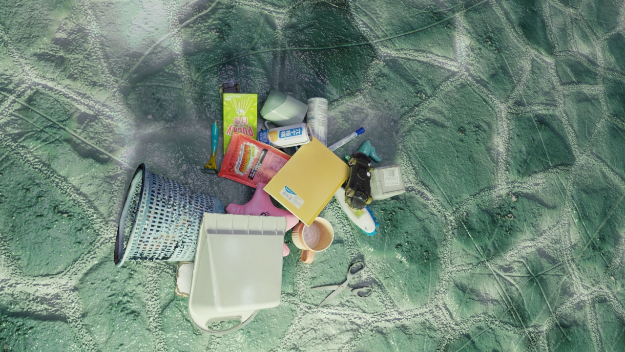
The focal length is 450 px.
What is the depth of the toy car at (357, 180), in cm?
114.4
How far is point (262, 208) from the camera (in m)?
1.082
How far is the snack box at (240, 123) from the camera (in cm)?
113.7
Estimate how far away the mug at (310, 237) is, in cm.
113.6
